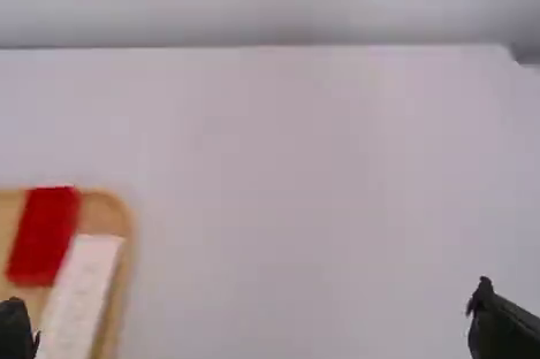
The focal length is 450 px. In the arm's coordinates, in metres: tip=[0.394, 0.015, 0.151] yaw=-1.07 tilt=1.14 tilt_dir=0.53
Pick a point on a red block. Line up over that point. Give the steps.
Red block: at (45, 237)
Spot straight below the gripper: below the picture
Gap right in the picture ≈ -0.142 m
Gap up in the picture ≈ 0.110 m
Picture right, in the arm's axes = (cos(yaw), sin(yaw)) = (cos(-1.07), sin(-1.07)) = (0.480, -0.877)
Picture up, in the arm's axes = (-sin(yaw), cos(yaw)) = (0.877, 0.480)
Move = gap right × picture right + gap up × picture up = -0.142 × (0.480, -0.877) + 0.110 × (0.877, 0.480) = (0.028, 0.177) m
Target = tip + move = (0.394, 0.015) + (0.028, 0.177) = (0.422, 0.192) m
Distance to move = √(0.028² + 0.177²) = 0.179 m
Already lined up (within 0.02 m)? 0.179 ≥ 0.02, so no
